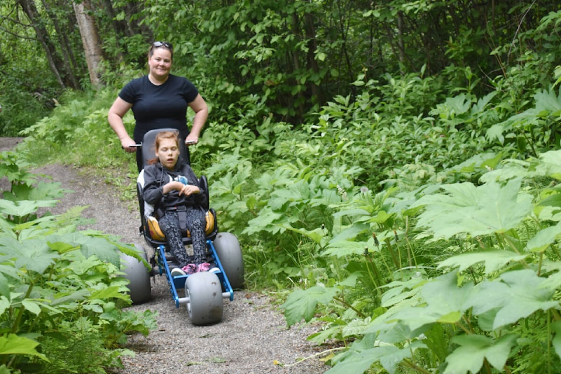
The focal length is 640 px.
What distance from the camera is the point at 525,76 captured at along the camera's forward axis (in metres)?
6.24

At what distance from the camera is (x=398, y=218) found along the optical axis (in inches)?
132

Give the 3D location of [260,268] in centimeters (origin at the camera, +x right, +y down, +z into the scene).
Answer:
(-17, 69, 544)

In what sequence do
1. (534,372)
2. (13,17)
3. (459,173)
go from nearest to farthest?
(534,372) < (459,173) < (13,17)

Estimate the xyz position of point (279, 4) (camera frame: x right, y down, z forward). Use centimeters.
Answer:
(-2, -255, 895)

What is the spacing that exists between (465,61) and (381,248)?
5526mm

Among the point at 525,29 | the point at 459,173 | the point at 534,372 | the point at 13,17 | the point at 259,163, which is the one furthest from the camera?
the point at 13,17

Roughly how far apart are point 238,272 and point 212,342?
1.16m

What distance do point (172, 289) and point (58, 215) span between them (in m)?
1.15

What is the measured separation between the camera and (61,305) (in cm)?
264

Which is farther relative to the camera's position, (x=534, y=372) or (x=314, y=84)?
(x=314, y=84)

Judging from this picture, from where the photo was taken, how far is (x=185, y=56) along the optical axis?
34.8 ft

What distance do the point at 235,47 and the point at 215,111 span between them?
1029 mm

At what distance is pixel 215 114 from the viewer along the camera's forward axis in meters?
9.95

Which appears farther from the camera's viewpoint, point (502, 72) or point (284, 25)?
point (284, 25)

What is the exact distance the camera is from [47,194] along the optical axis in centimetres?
447

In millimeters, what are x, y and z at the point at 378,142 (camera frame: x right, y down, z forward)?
(984, -444, 6441)

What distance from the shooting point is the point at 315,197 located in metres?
4.59

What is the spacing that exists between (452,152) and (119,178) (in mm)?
5447

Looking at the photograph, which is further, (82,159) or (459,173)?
(82,159)

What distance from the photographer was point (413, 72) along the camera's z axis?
8.41m

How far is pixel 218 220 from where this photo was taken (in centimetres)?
645

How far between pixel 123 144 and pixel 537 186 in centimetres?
328
